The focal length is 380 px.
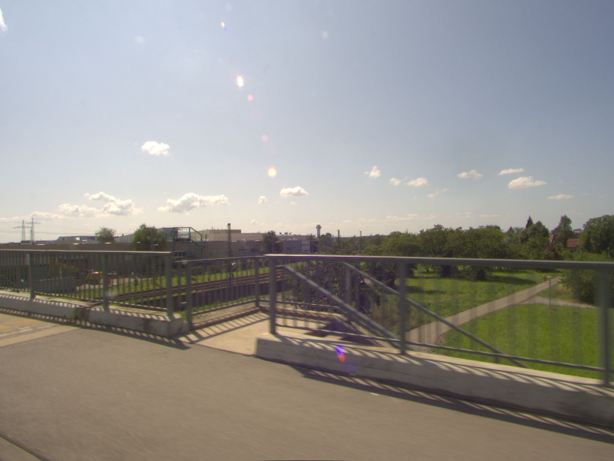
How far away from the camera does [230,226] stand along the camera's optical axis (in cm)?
7714

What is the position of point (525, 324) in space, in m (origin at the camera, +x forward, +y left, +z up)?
(39.24, -22.67, -9.40)

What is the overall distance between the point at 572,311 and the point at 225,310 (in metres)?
43.6

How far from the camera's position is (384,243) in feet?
243

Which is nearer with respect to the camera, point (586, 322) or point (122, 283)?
point (122, 283)

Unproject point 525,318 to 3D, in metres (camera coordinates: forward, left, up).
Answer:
(42.68, -24.63, -9.50)

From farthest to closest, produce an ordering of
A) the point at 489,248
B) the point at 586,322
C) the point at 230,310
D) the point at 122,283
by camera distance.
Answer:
the point at 489,248, the point at 230,310, the point at 586,322, the point at 122,283

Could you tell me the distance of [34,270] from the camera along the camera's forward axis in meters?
7.40

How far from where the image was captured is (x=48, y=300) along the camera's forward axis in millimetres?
6905

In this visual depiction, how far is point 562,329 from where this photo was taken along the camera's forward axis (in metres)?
37.6

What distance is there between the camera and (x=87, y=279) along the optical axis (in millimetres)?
6579

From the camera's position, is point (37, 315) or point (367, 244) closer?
point (37, 315)

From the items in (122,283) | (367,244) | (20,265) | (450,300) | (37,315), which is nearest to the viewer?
(122,283)

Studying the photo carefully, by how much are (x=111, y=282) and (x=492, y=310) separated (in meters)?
51.6

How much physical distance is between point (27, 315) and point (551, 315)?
51365 millimetres

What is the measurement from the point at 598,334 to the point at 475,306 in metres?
16.4

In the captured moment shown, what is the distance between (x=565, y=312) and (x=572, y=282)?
543 inches

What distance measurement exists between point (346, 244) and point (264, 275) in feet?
91.2

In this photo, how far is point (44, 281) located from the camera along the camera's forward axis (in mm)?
7147

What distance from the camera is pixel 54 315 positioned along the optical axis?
6.56 metres

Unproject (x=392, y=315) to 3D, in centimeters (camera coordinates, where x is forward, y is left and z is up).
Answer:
(3960, -897, -860)

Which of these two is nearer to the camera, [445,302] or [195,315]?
[195,315]

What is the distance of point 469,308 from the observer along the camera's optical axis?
49.5 metres
